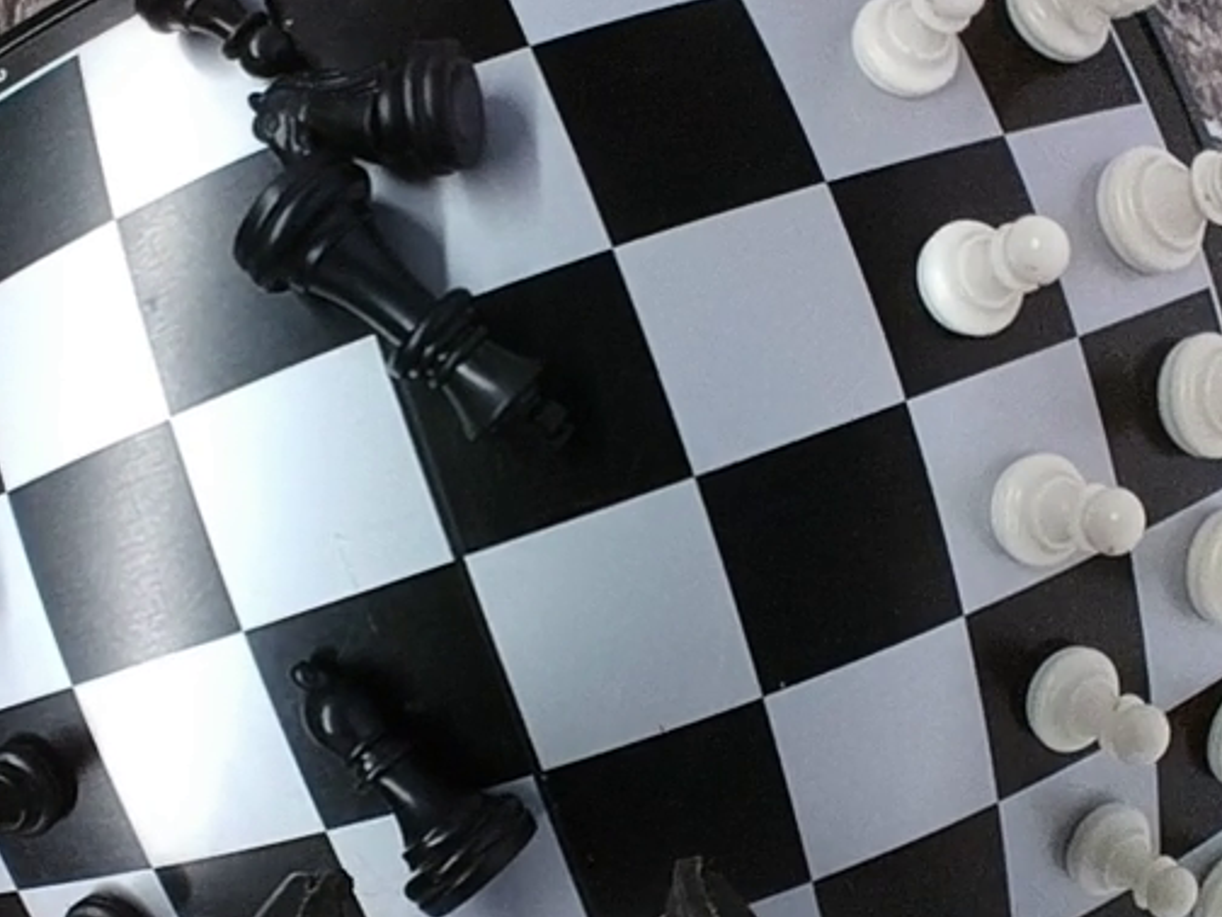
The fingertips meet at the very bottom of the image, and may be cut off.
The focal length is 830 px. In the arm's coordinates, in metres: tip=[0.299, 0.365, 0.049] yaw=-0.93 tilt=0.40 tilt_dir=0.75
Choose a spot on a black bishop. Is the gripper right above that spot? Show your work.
Black bishop: at (396, 787)
Where the gripper would land: (506, 890)
Offset right in the picture ≈ -0.015 m
Offset up in the picture ≈ 0.014 m
Picture right, in the arm's axes = (cos(yaw), sin(yaw)) = (cos(-0.93), sin(-0.93)) = (0.598, -0.802)
Picture up, in the arm's axes = (-sin(yaw), cos(yaw)) = (0.802, 0.598)
Move = offset right × picture right + offset up × picture up = -0.015 × (0.598, -0.802) + 0.014 × (0.802, 0.598) = (0.002, 0.020) m
Target = tip + move = (0.299, 0.365) + (0.002, 0.020) = (0.301, 0.385) m
Distance to move = √(0.002² + 0.020²) = 0.02010 m
Lined up (within 0.02 m)? 0.02010 ≥ 0.02, so no
